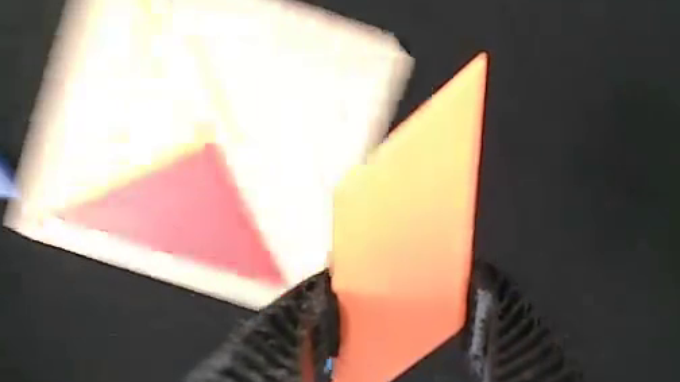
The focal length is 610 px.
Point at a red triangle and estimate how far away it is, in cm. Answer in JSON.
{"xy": [184, 211], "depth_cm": 25.2}
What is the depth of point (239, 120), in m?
0.250
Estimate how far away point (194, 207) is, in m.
0.252
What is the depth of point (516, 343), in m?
0.104
